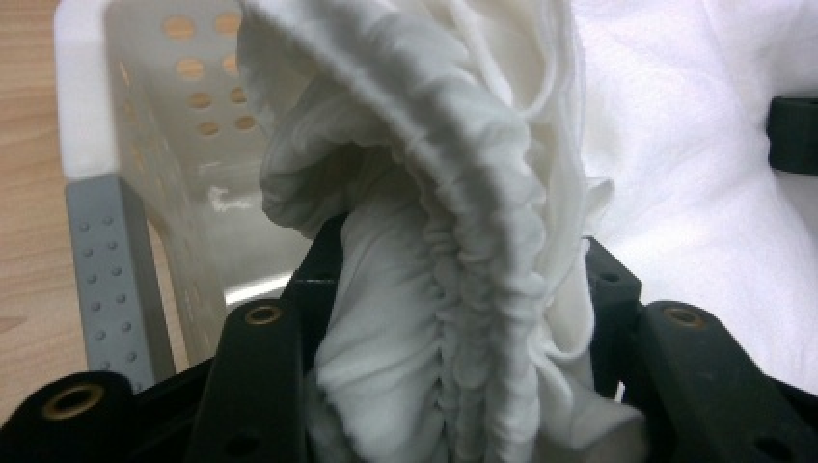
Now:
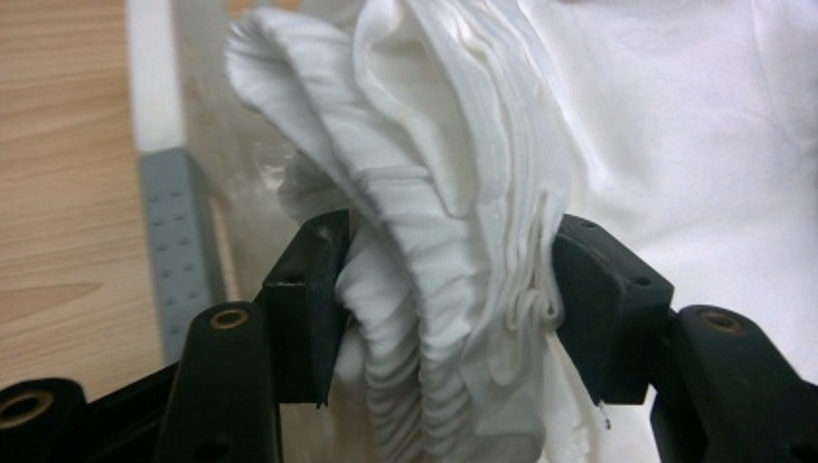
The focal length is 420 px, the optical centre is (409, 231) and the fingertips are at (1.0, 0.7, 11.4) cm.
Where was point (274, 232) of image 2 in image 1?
[222, 256]
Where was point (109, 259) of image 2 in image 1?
[34, 290]
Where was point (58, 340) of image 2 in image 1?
out of view
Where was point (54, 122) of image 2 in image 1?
out of view
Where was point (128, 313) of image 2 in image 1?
[56, 348]
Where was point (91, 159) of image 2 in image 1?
[16, 183]
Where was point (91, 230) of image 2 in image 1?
[14, 260]
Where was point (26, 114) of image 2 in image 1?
out of view
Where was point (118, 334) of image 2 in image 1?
[45, 372]
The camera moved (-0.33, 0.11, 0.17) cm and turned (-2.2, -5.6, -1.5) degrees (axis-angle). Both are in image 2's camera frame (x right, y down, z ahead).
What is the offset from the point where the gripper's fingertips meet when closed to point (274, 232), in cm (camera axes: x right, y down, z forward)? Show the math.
Same point in image 1: (222, 256)
Lens distortion: small
Without the rotation = (222, 256) rotated by (2.2, 5.6, 1.5) degrees = (269, 235)
Parallax in x = 269 - 274 = -5 px, too small to triangulate
Depth ≈ 16.9 cm
Right of the camera = (x - centre x) · depth / focal length = (274 - 409) · 16.9 / 420 = -5.4 cm
Down from the camera = (y - centre y) · depth / focal length = (232 - 231) · 16.9 / 420 = 0.0 cm
Offset = (right, down, depth) - fingertips = (-5.4, 0.0, 16.9) - (1.0, 0.7, 11.4) = (-6.4, -0.7, 5.5) cm
Would closing now pinch that exact spot? no
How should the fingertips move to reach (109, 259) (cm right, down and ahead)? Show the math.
Same point in image 1: (34, 290)
Lens distortion: small
Without the rotation = (34, 290) rotated by (2.2, 5.6, 1.5) degrees = (102, 261)
Parallax in x = 102 - 109 = -7 px, too small to triangulate
Depth ≈ 16.4 cm
Right of the camera ≈ -11.9 cm
Down from the camera ≈ 1.1 cm
Offset = (right, down, depth) - fingertips = (-11.9, 1.1, 16.4) - (1.0, 0.7, 11.4) = (-12.9, 0.4, 5.0) cm
Would closing now pinch that exact spot? no
